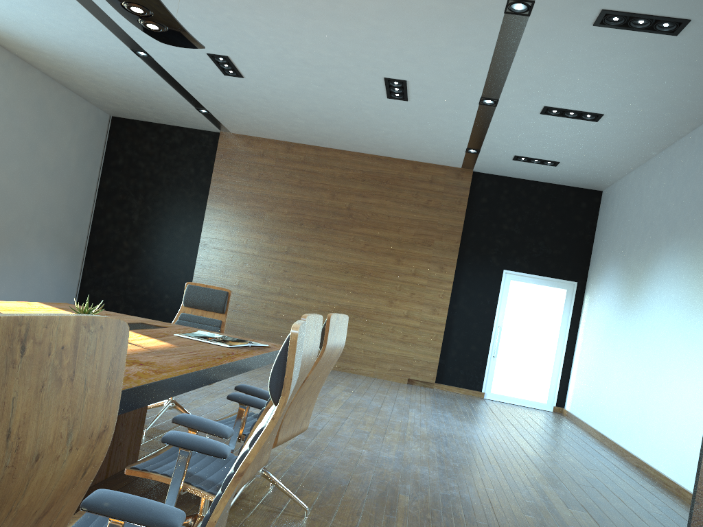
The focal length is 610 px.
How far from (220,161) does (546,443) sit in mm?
7079

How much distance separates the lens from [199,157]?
1078cm

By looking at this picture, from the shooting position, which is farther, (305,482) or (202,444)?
(305,482)

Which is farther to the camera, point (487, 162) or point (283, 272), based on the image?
point (283, 272)

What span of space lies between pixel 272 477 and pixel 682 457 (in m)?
4.13

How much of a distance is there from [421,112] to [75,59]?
4660mm

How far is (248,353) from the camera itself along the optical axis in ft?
11.6

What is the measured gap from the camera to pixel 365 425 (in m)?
6.11

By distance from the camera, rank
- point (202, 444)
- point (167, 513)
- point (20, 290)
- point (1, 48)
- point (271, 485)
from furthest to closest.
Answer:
point (20, 290) > point (1, 48) > point (271, 485) > point (202, 444) > point (167, 513)

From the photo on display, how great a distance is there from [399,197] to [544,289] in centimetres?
284

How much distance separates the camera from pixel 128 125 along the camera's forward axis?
11.0m

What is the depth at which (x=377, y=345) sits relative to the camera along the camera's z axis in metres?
10.2

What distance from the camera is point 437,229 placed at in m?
10.2

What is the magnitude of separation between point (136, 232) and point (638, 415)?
334 inches

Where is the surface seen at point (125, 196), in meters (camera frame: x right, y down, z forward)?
(-4.05, -1.71, 10.92)

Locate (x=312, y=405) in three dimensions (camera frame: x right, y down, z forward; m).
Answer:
(-0.23, 0.67, 3.57)

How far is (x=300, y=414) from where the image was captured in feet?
11.1

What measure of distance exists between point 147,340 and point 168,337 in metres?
0.27

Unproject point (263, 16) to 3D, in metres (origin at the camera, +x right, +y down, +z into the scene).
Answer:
(-0.84, -2.62, 5.77)

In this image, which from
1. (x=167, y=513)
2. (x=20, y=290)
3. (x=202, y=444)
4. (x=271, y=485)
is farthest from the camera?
(x=20, y=290)

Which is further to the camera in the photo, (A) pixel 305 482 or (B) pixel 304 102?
(B) pixel 304 102

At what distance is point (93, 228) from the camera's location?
10965 mm

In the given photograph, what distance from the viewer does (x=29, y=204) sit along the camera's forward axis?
30.4 ft
